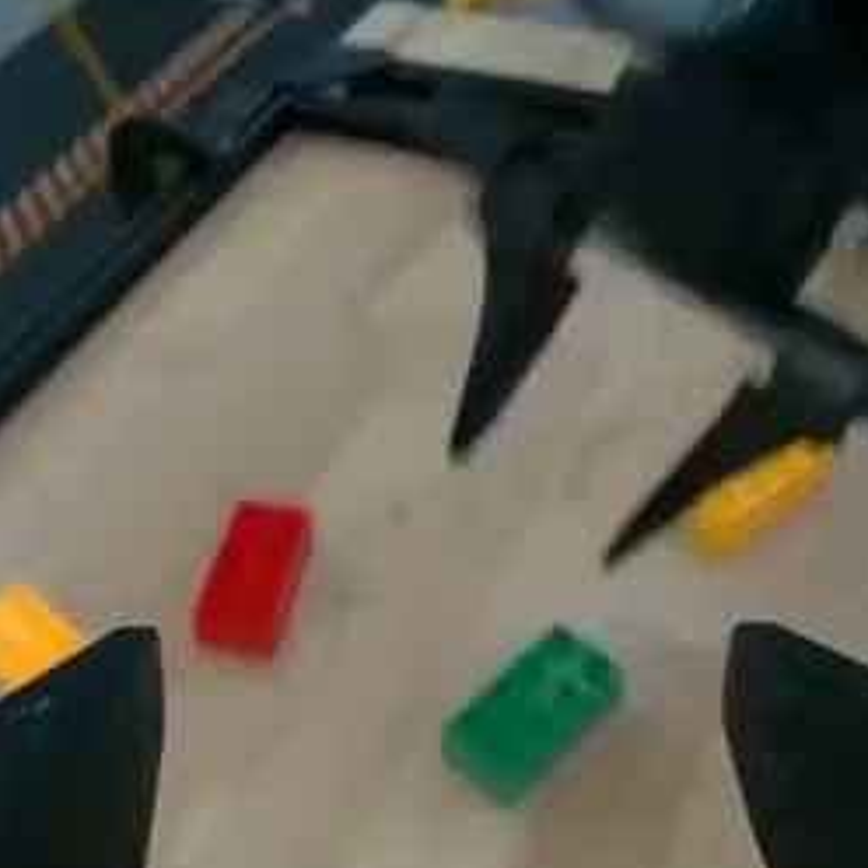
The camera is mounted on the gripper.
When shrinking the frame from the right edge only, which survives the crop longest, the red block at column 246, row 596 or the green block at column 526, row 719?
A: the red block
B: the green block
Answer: A
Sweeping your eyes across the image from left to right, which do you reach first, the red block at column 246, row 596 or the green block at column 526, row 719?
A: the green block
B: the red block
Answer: B
